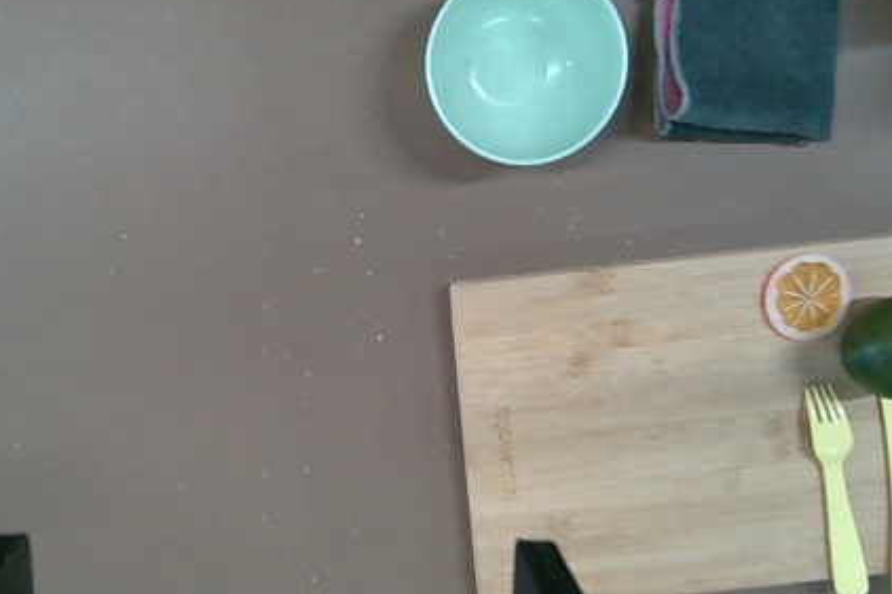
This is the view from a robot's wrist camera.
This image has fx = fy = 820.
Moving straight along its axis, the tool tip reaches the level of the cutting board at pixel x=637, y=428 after 379 mm.
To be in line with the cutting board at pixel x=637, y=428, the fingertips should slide 220 mm to the right.
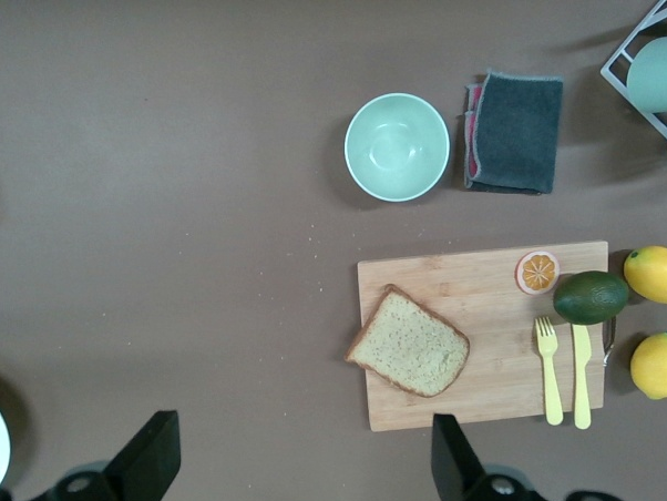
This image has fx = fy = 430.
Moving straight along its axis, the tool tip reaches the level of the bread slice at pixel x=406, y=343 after 380 mm.
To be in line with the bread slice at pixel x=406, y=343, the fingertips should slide 101 mm to the right.
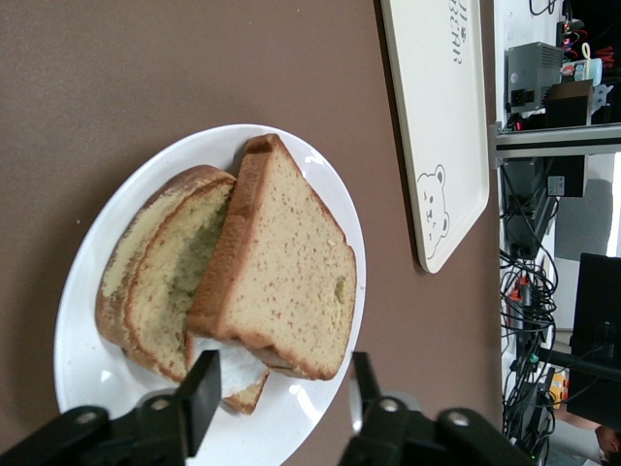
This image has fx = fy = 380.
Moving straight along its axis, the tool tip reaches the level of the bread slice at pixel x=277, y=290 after 47 mm.
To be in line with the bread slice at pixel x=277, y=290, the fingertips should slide 9 mm to the left.
